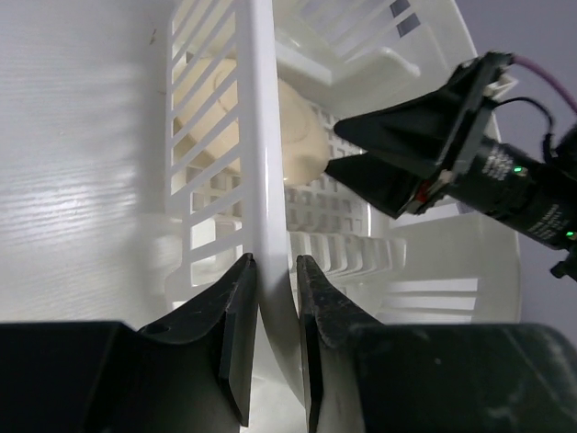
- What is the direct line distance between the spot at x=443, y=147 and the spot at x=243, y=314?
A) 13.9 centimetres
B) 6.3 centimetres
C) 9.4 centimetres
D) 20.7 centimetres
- D)
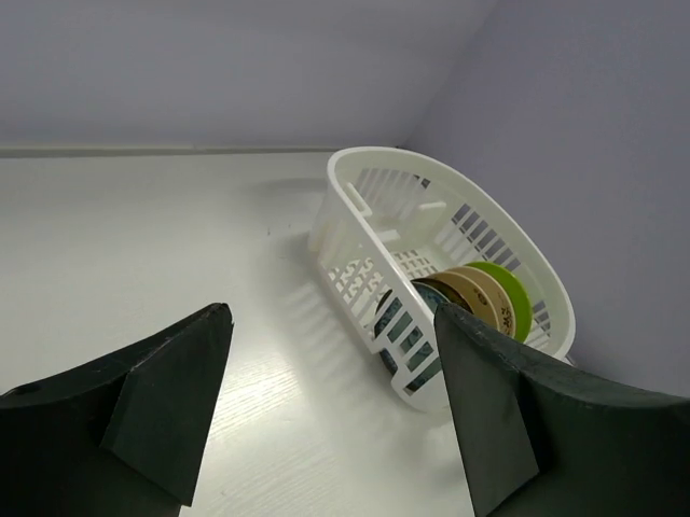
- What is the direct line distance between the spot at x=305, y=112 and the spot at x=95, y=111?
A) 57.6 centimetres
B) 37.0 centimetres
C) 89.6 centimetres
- B)
